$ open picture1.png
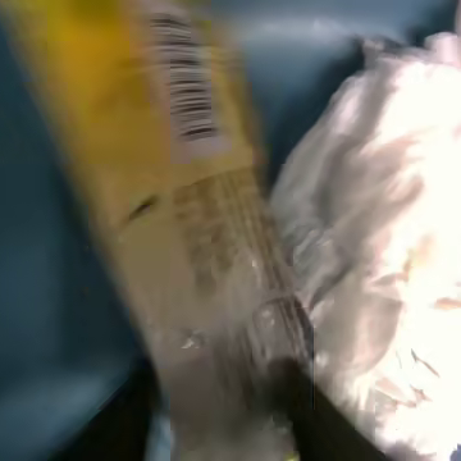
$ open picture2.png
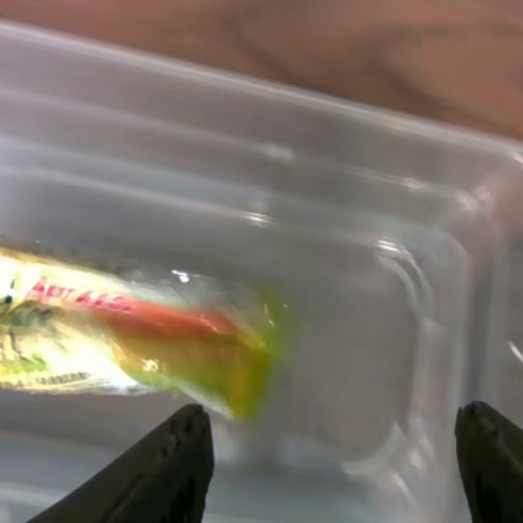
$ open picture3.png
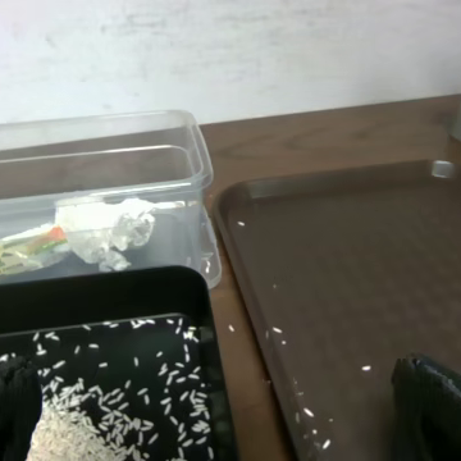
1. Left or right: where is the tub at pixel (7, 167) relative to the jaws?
I'd say left.
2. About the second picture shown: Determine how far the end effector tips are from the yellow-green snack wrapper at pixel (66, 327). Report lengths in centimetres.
That's about 13.3 cm.
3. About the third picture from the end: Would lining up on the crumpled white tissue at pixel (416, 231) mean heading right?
yes
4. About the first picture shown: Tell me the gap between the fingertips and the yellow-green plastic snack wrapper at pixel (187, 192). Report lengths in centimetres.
It measures 4.4 cm.
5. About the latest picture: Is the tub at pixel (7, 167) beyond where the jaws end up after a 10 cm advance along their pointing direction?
yes
